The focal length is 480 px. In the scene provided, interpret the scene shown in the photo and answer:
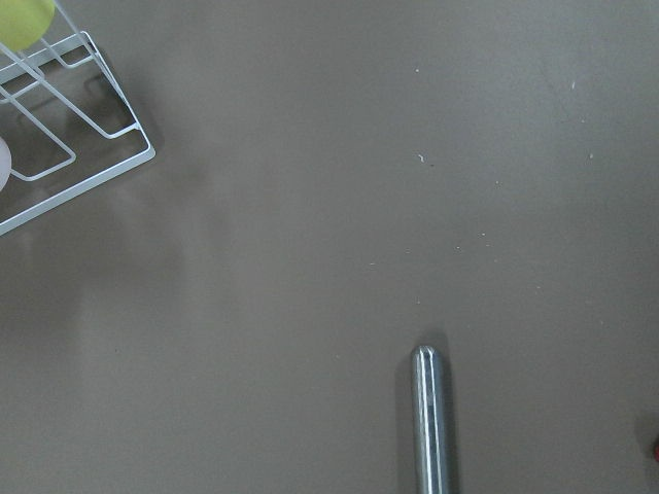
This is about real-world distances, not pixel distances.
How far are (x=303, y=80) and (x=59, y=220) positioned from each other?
23.6 centimetres

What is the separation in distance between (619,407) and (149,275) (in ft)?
1.270

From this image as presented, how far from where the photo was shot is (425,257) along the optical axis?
39.6cm

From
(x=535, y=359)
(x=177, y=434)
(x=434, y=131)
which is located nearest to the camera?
(x=177, y=434)

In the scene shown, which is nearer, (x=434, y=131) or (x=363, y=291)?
(x=363, y=291)

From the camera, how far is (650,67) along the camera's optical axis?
1.474 feet

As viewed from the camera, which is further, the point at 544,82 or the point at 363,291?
the point at 544,82

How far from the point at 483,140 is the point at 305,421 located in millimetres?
280

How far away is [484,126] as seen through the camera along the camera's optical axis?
1.397 ft

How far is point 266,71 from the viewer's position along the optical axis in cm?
42.5

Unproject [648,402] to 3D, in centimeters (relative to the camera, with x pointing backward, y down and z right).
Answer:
(-38.1, 12.3, 25.4)

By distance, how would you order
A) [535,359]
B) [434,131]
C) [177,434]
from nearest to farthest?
[177,434] < [535,359] < [434,131]

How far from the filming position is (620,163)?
1.396ft

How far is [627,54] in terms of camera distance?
1.480 ft

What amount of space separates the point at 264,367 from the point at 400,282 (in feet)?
0.418

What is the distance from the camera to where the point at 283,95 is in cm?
42.1

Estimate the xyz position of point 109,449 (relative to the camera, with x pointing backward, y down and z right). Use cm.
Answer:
(-35.0, 14.6, -16.2)

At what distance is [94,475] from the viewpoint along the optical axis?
1.135ft

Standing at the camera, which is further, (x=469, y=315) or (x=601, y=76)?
(x=601, y=76)

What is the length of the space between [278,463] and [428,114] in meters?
0.314

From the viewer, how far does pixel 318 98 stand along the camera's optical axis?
0.422 meters

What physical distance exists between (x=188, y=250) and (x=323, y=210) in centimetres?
11.4

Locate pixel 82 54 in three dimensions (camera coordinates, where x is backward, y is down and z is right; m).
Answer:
(-0.416, -0.171, -0.215)
